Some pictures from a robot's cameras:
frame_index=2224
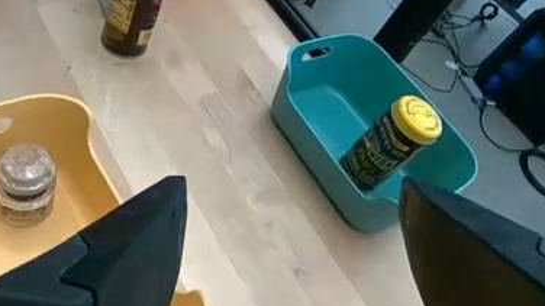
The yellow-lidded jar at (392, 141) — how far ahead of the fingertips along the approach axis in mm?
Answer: Approx. 306 mm.
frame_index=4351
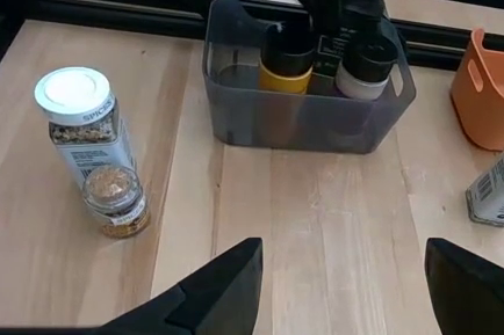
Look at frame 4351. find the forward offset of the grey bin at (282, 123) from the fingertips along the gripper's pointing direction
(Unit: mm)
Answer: Around 256 mm to go.
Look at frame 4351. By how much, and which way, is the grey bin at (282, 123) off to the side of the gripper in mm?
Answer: I'd say 36 mm to the left.
